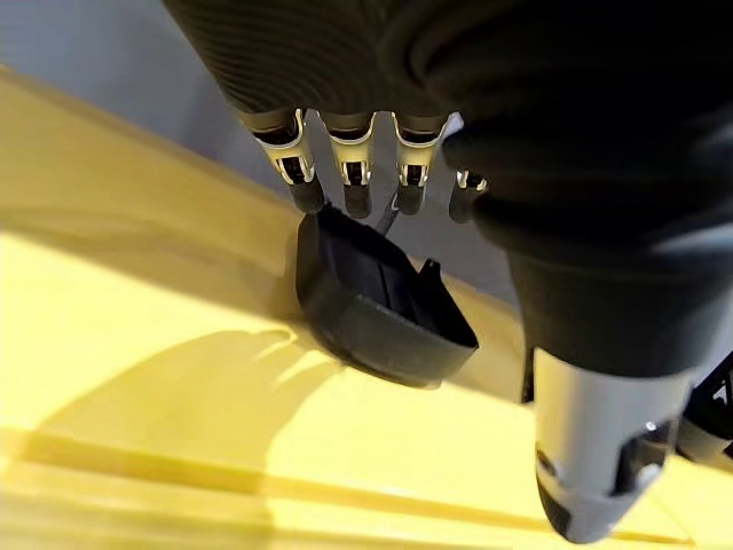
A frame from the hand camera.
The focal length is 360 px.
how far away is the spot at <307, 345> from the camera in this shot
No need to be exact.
9 inches
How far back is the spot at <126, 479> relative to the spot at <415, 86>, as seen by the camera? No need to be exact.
2 inches
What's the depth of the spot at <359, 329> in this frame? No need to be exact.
9 inches
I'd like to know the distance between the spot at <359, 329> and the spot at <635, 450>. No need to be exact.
6 inches
